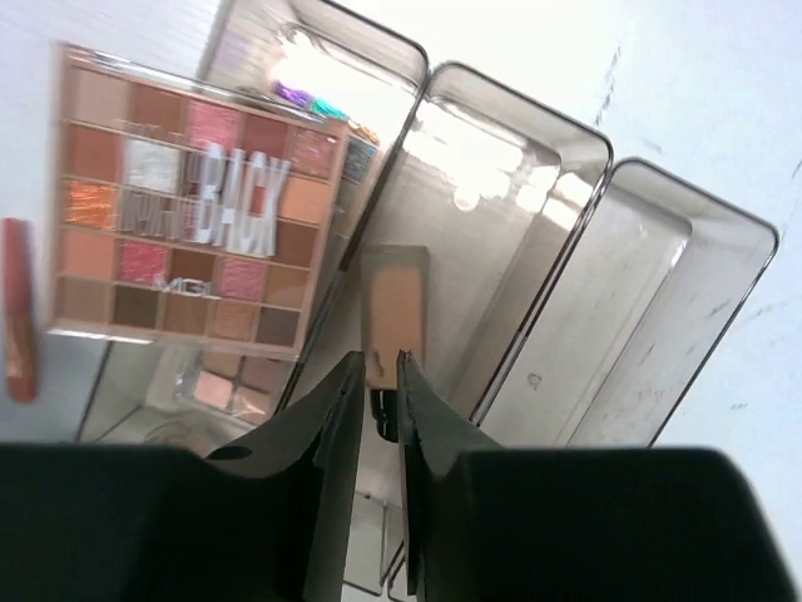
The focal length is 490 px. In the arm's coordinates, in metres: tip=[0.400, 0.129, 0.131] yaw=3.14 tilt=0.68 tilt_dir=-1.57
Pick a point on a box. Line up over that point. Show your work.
Box: pixel (652, 301)
Where the gripper would land: (389, 304)
Offset right in the image ~ 0.142 m
Offset up in the image ~ -0.004 m
Image right, in the arm's axes = (cos(yaw), sin(yaw)) = (cos(3.14), sin(3.14)) = (-1.000, 0.002)
Image up, in the arm's axes = (-sin(yaw), cos(yaw)) = (-0.002, -1.000)
Move = offset right * image right + offset up * image up = 0.142 * (-1.000, 0.002) + (-0.004) * (-0.002, -1.000) = (-0.142, 0.004) m
Target = tip + move = (0.400, 0.129) + (-0.142, 0.004) = (0.258, 0.133) m
Distance to move = sqrt((-0.142)**2 + 0.004**2) = 0.142 m
Lined up already (within 0.02 m)? 0.142 >= 0.02, so no
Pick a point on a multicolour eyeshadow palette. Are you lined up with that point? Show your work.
Multicolour eyeshadow palette: pixel (198, 205)
Where the gripper would land: (389, 304)
Offset right in the image ~ -0.073 m
Offset up in the image ~ 0.047 m
Image right, in the arm's axes = (cos(yaw), sin(yaw)) = (cos(3.14), sin(3.14)) = (-1.000, 0.002)
Image up, in the arm's axes = (-sin(yaw), cos(yaw)) = (-0.002, -1.000)
Move = offset right * image right + offset up * image up = -0.073 * (-1.000, 0.002) + 0.047 * (-0.002, -1.000) = (0.073, -0.047) m
Target = tip + move = (0.400, 0.129) + (0.073, -0.047) = (0.473, 0.082) m
Distance to move = sqrt(0.073**2 + (-0.047)**2) = 0.087 m
Lined up (within 0.02 m)? 0.087 >= 0.02, so no
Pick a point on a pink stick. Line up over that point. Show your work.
Pink stick: pixel (16, 307)
Where the gripper would land: (389, 304)
Offset right in the image ~ -0.201 m
Offset up in the image ~ -0.007 m
Image right, in the arm's axes = (cos(yaw), sin(yaw)) = (cos(3.14), sin(3.14)) = (-1.000, 0.002)
Image up, in the arm's axes = (-sin(yaw), cos(yaw)) = (-0.002, -1.000)
Move = offset right * image right + offset up * image up = -0.201 * (-1.000, 0.002) + (-0.007) * (-0.002, -1.000) = (0.201, 0.007) m
Target = tip + move = (0.400, 0.129) + (0.201, 0.007) = (0.601, 0.136) m
Distance to move = sqrt(0.201**2 + 0.007**2) = 0.201 m
Lined up already (within 0.02 m)? 0.201 >= 0.02, so no
